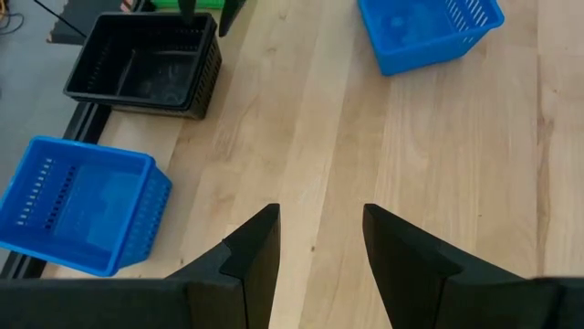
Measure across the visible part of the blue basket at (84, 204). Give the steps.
True size ≈ 15.1 cm
Edge pixels: (11, 182), (158, 226)
Size in the image = sqrt((158 - 11)^2 + (226 - 182)^2) = 153 px
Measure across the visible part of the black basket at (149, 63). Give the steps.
True size ≈ 16.0 cm
Edge pixels: (81, 53), (219, 68)
Size in the image = sqrt((219 - 81)^2 + (68 - 53)^2) = 139 px
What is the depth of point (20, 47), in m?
1.752
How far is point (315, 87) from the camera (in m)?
0.339
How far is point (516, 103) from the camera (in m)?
0.289
